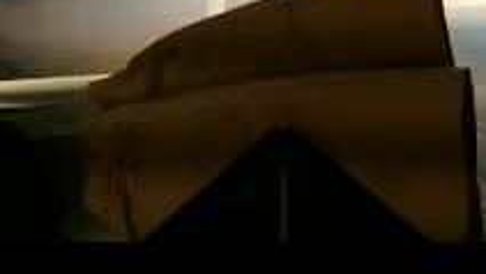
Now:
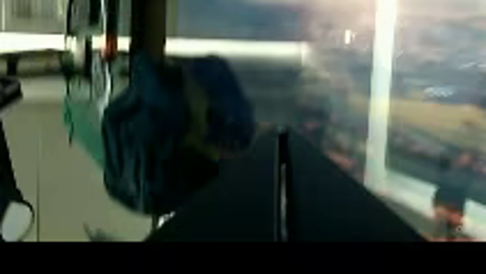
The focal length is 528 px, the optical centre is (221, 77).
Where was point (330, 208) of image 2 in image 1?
on the gripper
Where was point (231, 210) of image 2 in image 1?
on the gripper
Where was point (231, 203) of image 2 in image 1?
on the gripper
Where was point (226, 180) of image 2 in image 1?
on the gripper
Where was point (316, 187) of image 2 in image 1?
on the gripper
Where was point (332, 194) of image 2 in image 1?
on the gripper
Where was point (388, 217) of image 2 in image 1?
on the gripper
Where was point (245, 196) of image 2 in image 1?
on the gripper
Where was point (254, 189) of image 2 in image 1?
on the gripper
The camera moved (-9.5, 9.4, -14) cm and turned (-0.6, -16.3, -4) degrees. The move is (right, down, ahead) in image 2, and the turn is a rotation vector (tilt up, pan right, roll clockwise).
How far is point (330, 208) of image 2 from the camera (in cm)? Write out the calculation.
Same point in image 1: it moves with the camera, so can't triangulate
Depth ≈ 11.1 cm
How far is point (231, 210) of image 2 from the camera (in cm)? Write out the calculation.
Same point in image 1: it moves with the camera, so can't triangulate
Depth ≈ 10.9 cm
